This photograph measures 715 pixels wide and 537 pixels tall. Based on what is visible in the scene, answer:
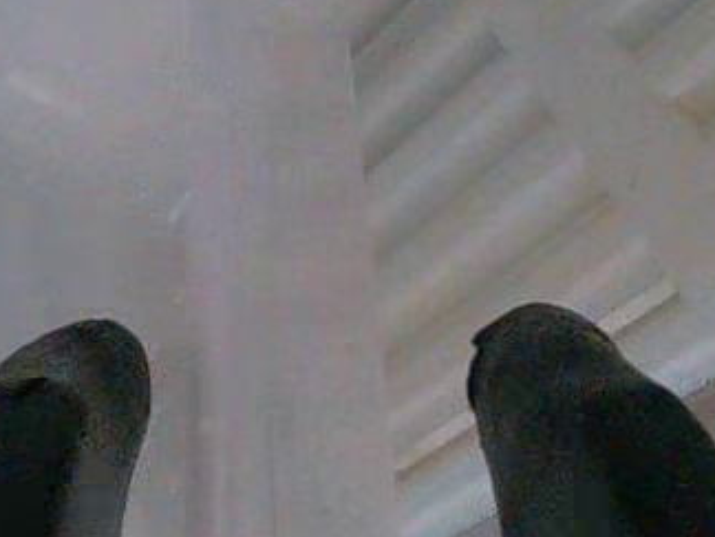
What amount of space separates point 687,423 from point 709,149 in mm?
190

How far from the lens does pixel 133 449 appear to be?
9.1 cm

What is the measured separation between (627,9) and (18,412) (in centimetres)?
24.6

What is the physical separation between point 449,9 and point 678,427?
0.260 meters

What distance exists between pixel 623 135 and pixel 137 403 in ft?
0.669

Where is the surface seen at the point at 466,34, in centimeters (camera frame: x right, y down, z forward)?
(3.6, -7.8, 30.8)

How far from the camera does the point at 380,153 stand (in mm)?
318

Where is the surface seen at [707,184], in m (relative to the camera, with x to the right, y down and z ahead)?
(0.090, -0.022, 0.246)

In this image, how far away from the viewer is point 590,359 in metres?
0.087

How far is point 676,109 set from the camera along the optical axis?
25.8 cm

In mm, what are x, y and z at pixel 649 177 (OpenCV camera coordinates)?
(79, -25, 256)

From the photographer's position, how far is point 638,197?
0.843ft

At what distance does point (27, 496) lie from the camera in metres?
0.064

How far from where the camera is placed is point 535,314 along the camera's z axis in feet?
0.326

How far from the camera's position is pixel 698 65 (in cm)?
25.8

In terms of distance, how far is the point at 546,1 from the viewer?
29.3 centimetres

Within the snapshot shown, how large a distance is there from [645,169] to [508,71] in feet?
0.197
